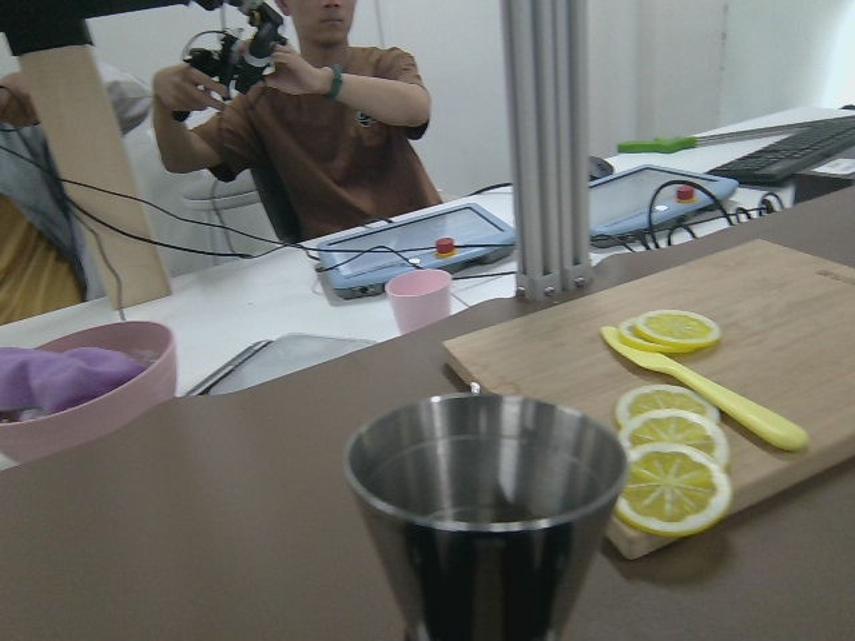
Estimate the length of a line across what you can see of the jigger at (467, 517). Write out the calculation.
Real size ~ 7.3 cm
Endpoints: (362, 517), (608, 517)
Apparent size = 608 - 362 = 246 px
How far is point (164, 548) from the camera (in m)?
0.364
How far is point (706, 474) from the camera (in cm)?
31.5
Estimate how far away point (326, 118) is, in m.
1.453
